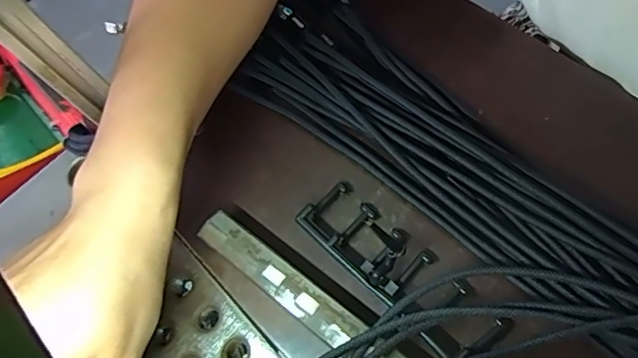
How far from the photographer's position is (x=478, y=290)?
0.818ft

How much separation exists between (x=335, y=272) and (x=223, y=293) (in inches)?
2.32

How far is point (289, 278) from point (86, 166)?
0.358 ft

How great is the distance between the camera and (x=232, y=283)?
283 mm

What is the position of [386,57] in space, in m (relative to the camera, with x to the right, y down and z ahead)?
(0.040, -0.072, 0.305)

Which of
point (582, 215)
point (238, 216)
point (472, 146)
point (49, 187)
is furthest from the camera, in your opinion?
point (49, 187)

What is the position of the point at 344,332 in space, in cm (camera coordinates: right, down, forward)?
(1.2, 6.9, 23.9)

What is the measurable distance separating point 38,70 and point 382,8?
0.664 feet

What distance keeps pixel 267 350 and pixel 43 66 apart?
174mm

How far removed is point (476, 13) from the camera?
32.9 centimetres

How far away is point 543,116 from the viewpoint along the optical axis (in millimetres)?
279

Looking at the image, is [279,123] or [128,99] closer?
[128,99]

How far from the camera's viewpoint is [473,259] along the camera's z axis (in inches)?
10.11

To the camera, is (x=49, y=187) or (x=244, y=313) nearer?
(x=244, y=313)

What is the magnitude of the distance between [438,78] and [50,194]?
246mm

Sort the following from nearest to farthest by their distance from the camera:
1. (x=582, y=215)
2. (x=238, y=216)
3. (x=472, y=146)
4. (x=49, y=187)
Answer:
(x=582, y=215), (x=472, y=146), (x=238, y=216), (x=49, y=187)

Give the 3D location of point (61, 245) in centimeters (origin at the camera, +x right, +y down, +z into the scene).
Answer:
(-10.8, 2.8, 23.9)

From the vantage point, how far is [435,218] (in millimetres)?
266

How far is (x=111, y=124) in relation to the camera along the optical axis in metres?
0.27

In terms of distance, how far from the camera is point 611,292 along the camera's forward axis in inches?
8.61

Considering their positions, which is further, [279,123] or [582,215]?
[279,123]

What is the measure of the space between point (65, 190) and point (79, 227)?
4.32 inches

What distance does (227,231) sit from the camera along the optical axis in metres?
0.28
